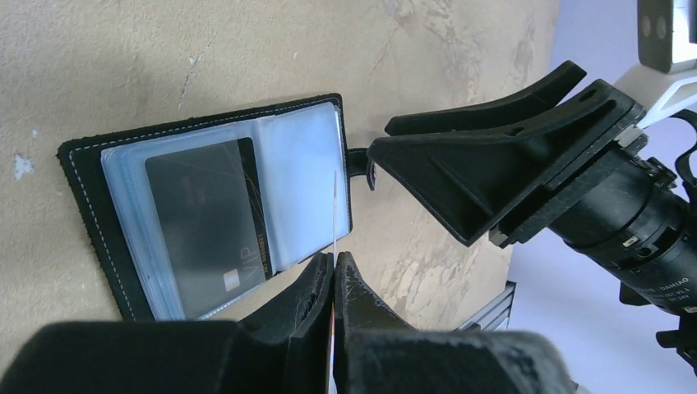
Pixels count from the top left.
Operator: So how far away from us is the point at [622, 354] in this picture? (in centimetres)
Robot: 59.6
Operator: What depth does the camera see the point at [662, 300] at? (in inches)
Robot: 7.8
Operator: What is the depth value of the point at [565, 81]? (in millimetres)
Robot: 200
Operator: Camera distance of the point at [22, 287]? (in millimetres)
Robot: 133
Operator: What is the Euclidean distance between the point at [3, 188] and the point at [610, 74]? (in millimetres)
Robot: 754
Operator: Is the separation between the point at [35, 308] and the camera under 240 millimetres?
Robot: Yes
